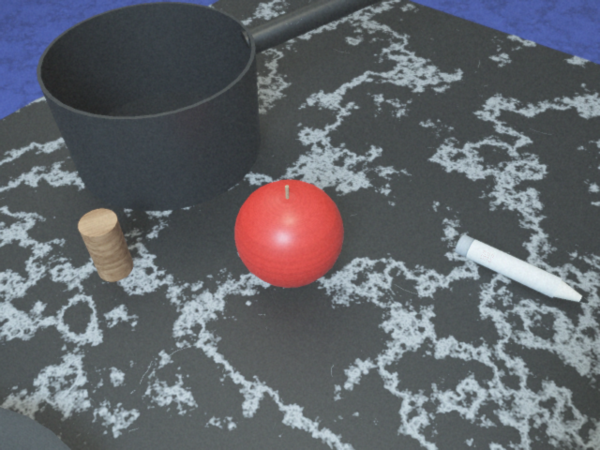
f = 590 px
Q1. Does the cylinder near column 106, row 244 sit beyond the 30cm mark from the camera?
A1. Yes

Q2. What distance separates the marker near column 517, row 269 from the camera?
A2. Approx. 41.4cm

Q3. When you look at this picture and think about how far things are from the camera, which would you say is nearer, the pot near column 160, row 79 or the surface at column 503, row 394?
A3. The surface at column 503, row 394

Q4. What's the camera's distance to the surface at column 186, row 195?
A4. Approx. 47.1cm

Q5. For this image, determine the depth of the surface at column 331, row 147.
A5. Approx. 52.8cm

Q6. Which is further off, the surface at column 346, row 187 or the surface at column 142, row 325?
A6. The surface at column 346, row 187

